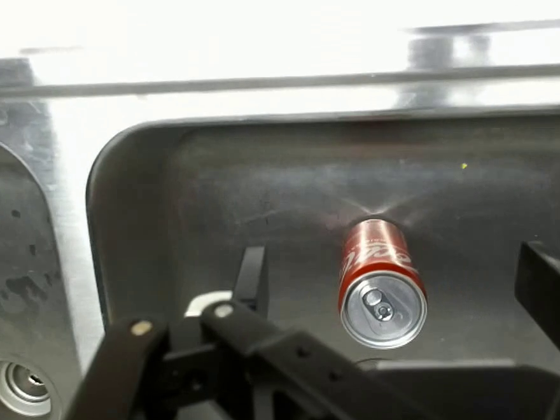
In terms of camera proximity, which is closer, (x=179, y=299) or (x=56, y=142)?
(x=56, y=142)

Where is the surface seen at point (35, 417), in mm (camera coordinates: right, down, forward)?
(-252, 215, 492)

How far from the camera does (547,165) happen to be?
1.123 feet

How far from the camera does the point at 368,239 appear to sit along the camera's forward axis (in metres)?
0.335

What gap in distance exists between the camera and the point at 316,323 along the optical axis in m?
0.405

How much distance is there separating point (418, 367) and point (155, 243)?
12.07 inches

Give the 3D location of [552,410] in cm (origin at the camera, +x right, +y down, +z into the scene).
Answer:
(4.4, 3.2, 7.3)

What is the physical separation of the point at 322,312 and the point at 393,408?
33.2cm

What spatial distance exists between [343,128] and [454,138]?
8.4 centimetres

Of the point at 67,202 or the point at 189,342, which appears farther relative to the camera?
the point at 67,202

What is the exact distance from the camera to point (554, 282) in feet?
0.432

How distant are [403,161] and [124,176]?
203 millimetres

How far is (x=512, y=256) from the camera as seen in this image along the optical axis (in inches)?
14.36

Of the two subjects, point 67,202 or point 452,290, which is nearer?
point 67,202

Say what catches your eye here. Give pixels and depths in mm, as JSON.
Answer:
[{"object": "can", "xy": [373, 256], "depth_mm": 302}, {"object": "drain", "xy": [11, 396], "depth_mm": 494}, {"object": "sink divider", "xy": [67, 240], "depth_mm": 280}]

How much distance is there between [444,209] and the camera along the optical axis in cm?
36.4

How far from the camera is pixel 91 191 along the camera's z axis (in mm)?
269

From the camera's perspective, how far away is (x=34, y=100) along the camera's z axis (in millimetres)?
266
